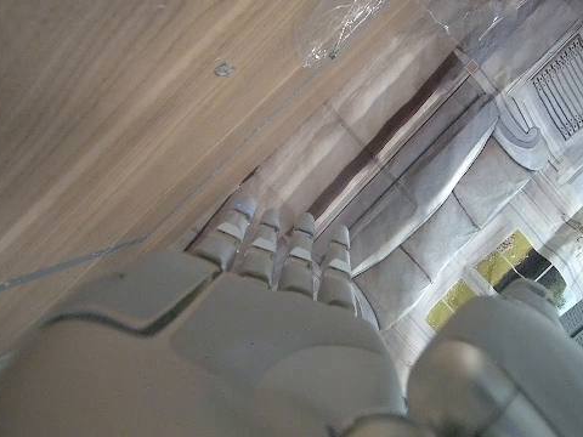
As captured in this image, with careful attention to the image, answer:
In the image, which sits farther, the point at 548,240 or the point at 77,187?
the point at 548,240

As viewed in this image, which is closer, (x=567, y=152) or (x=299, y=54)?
(x=299, y=54)

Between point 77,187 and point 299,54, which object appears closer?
point 77,187

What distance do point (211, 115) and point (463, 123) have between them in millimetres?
624

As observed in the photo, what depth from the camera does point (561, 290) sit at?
66.0 cm

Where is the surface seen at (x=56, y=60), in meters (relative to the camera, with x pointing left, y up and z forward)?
(0.105, 0.066, 0.135)

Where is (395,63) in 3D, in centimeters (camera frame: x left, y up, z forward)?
(-26.1, 35.7, 66.3)

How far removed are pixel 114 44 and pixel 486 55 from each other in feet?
2.595

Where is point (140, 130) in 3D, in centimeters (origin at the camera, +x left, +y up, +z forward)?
(11.6, 6.3, 22.4)

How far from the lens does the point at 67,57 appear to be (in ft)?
0.452

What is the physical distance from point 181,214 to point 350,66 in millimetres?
441

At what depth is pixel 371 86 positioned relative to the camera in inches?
26.53

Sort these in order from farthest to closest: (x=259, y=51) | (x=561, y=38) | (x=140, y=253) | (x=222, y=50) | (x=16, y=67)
(x=561, y=38)
(x=140, y=253)
(x=259, y=51)
(x=222, y=50)
(x=16, y=67)

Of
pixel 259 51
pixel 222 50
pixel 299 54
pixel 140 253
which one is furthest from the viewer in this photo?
pixel 140 253

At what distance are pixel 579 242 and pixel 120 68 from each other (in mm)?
983

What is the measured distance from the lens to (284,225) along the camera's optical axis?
0.724 metres

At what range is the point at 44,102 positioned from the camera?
0.149 meters

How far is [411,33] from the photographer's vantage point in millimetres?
654

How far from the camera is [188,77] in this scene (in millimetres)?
214

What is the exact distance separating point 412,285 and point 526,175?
41.0 centimetres

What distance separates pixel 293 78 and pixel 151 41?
248 mm

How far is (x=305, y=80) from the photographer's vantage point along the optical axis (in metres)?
0.428

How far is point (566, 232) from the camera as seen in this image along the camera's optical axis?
650 millimetres
